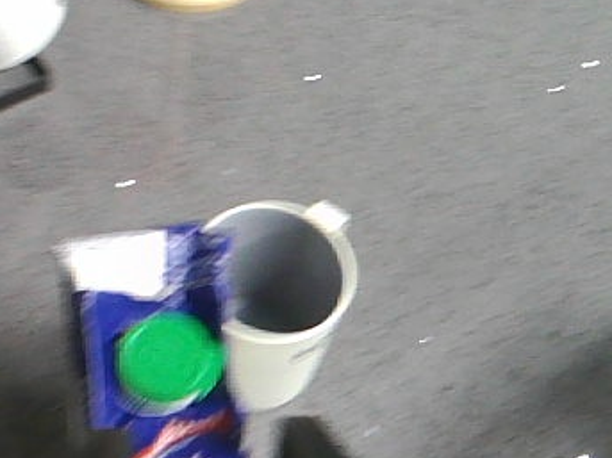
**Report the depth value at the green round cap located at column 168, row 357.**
0.307 m, roughly.

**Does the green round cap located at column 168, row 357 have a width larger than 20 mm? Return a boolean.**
true

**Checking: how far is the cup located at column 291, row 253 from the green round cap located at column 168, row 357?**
0.186 m

